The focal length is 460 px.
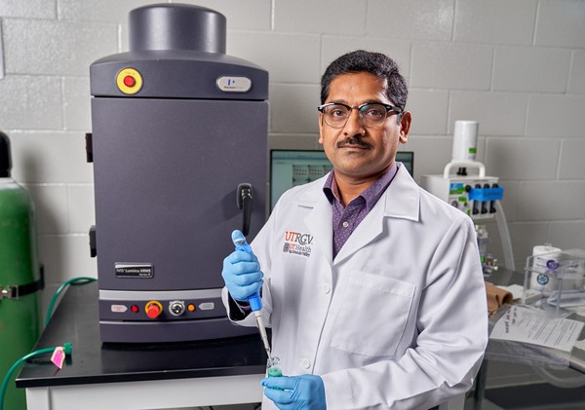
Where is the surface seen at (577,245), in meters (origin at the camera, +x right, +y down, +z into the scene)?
(1.38, 0.20, 2.24)

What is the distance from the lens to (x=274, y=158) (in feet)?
5.34

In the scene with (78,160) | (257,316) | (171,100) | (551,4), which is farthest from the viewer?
(551,4)

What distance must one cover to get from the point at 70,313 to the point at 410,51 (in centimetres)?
158

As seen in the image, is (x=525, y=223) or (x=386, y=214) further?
(x=525, y=223)

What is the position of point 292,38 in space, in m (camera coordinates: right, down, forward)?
(0.00, -0.63, 1.76)

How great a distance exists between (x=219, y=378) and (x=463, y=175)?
1.22 meters

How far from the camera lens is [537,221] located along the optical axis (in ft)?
7.06

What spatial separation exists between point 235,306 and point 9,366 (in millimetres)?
880

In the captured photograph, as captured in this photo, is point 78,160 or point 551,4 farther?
point 551,4

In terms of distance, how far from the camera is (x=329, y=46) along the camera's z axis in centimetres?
179

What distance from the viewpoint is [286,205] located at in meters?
1.17

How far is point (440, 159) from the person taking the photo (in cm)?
199

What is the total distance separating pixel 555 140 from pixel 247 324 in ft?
5.70

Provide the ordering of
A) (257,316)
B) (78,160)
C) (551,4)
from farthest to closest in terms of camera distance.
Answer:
(551,4), (78,160), (257,316)

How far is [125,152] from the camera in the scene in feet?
3.69

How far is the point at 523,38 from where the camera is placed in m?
2.00

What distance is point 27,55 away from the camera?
1.60 metres

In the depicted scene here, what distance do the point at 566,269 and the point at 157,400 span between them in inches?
53.9

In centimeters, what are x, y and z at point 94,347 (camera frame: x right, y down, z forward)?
(-52, 37, 121)

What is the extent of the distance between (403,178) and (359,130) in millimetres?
194

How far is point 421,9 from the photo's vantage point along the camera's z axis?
1.86m

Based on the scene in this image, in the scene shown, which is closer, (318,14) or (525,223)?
(318,14)
